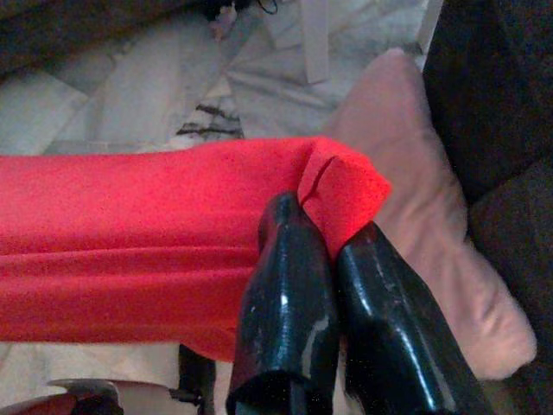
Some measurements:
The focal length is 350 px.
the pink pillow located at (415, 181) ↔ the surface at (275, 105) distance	487mm.
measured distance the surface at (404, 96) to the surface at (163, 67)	693mm.
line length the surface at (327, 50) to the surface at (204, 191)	717mm.
